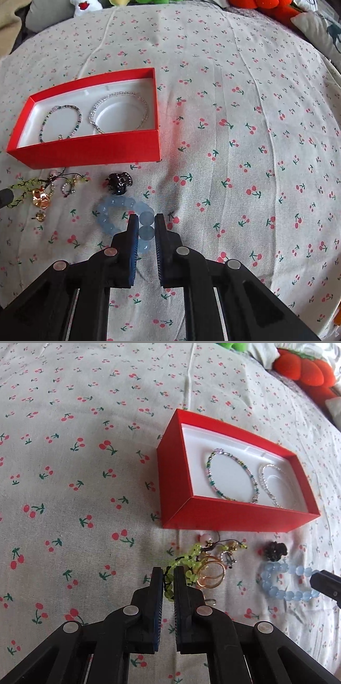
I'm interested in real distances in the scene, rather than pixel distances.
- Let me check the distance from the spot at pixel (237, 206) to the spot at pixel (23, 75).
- 55.8 centimetres
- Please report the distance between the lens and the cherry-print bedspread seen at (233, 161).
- Roughly 17.7 centimetres from the viewpoint.
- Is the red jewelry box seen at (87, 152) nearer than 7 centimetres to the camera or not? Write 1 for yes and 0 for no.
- 0
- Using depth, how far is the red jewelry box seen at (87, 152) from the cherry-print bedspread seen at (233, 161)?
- Roughly 15.6 centimetres.
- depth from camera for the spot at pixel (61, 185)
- I'd estimate 17.2 centimetres.
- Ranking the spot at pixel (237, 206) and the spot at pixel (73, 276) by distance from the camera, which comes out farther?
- The spot at pixel (237, 206) is farther.
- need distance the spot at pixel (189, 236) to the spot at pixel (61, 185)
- About 16.1 centimetres apart.
